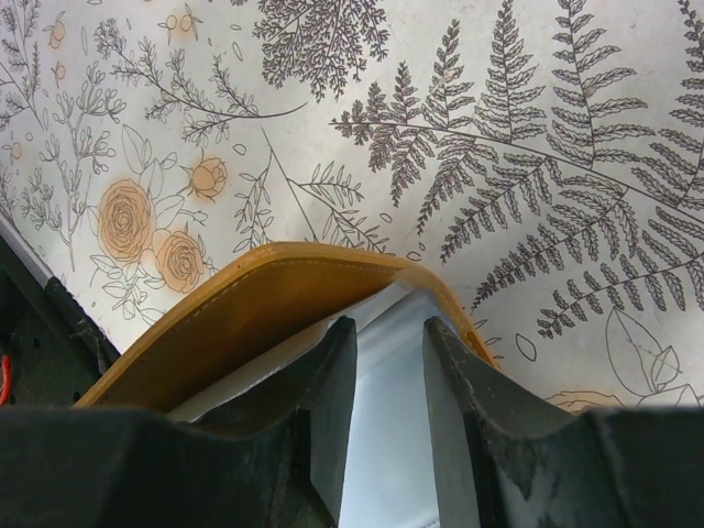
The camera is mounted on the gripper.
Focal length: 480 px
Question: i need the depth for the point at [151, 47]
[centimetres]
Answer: 22.0 cm

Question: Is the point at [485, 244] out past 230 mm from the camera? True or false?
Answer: false

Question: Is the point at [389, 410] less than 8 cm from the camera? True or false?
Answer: false

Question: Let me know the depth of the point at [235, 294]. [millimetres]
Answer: 103 mm

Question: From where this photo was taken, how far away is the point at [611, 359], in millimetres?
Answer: 130 mm

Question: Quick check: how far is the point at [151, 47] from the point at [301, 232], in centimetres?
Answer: 11.7 cm

